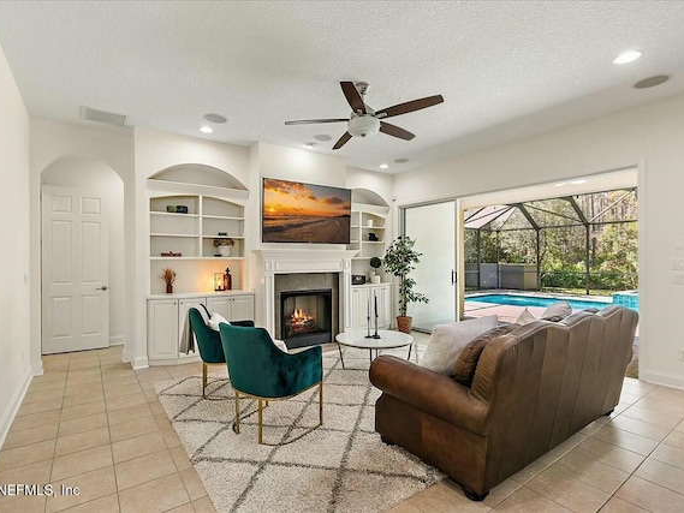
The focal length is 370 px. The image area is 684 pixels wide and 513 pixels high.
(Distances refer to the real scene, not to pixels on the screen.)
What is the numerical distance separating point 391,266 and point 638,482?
183 inches

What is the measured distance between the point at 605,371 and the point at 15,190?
5252 millimetres

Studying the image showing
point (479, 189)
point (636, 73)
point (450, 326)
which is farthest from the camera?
point (479, 189)

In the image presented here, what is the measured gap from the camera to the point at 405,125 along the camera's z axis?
14.9ft

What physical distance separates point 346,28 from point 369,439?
297cm

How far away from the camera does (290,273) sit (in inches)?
211

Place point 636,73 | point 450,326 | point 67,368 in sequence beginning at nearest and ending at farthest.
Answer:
point 450,326
point 636,73
point 67,368

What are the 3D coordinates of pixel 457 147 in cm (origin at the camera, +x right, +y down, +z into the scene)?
(170, -162, 547)

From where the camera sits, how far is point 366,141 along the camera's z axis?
16.9ft

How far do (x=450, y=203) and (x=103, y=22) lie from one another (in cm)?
532

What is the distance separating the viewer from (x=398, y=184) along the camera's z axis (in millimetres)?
7085

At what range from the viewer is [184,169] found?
513 cm

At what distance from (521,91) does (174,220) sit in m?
4.49

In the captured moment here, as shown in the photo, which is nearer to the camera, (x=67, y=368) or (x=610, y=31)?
(x=610, y=31)

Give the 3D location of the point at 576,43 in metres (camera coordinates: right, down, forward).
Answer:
(1.78, -1.62, 2.84)

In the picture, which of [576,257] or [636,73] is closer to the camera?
[636,73]

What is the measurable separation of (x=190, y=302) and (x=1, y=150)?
7.99 feet

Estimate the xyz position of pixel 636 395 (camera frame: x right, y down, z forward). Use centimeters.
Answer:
(284, 135, 362)

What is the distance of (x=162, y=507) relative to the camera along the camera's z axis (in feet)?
6.36

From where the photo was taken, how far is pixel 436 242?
6677mm

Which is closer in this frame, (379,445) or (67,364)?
(379,445)

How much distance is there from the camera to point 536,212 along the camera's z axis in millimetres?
10991

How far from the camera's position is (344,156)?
19.3 ft
